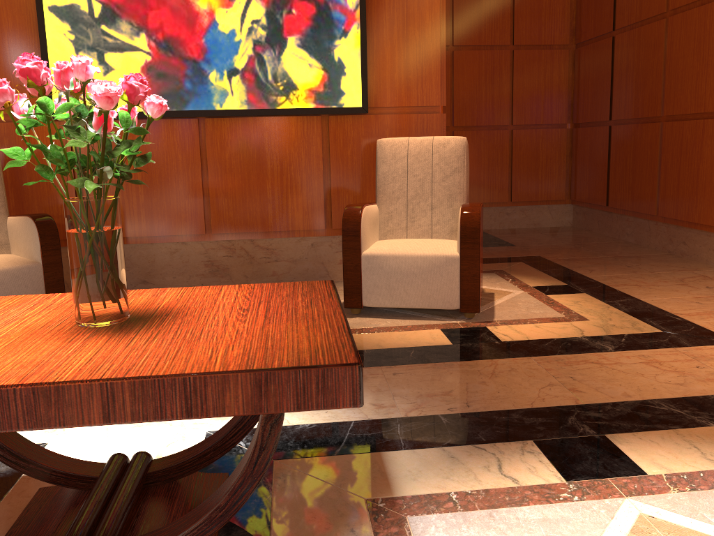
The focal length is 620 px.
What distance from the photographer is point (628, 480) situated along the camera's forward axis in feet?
5.55

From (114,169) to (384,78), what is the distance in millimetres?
2945

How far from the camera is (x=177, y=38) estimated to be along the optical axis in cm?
383

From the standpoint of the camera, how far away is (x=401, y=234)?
365 centimetres

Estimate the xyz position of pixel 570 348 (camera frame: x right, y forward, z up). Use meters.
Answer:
(0.96, 2.77, -0.47)

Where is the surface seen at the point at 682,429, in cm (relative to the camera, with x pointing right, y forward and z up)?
(104, 198, -60)

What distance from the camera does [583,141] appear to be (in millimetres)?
6262

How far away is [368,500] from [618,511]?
0.63 m

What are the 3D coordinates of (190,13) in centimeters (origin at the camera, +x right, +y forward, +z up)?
(-103, 381, 142)

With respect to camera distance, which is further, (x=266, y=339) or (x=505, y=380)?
(x=505, y=380)

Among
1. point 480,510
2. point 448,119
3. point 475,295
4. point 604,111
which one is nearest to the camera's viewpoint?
point 480,510

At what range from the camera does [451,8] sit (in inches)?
244

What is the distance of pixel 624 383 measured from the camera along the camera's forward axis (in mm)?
2360

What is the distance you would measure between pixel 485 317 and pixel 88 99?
2.39 metres

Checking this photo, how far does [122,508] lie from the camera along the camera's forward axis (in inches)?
56.4

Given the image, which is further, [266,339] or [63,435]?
[63,435]

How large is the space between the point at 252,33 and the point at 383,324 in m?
2.02

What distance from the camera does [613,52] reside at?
5.65 m

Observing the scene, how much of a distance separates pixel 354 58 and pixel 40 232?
2.12m

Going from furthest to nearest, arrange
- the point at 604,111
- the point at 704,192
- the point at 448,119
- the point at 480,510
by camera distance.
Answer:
the point at 448,119, the point at 604,111, the point at 704,192, the point at 480,510

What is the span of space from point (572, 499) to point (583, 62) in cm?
548

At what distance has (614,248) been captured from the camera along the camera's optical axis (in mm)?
5288

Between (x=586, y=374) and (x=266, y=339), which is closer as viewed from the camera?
(x=266, y=339)
